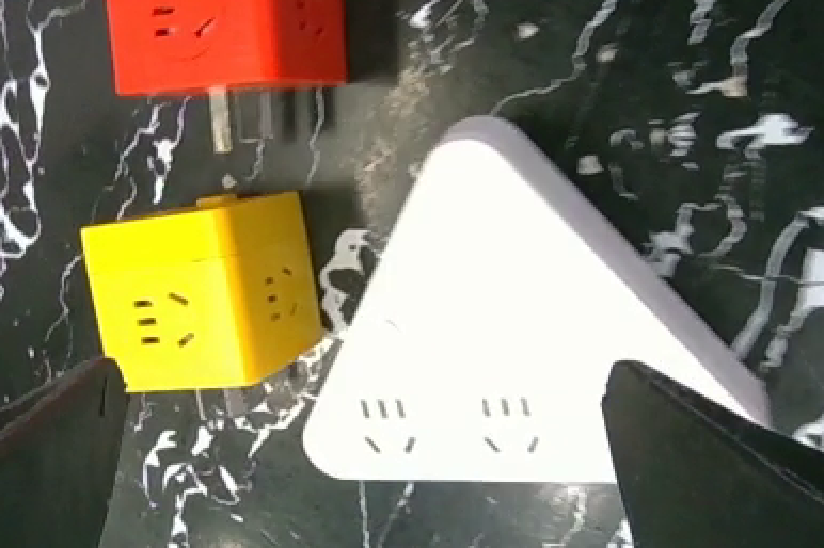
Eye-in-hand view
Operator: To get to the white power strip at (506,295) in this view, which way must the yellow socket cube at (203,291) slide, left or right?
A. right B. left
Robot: A.
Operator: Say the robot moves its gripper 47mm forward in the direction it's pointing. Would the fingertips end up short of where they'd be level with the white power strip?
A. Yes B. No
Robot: A.
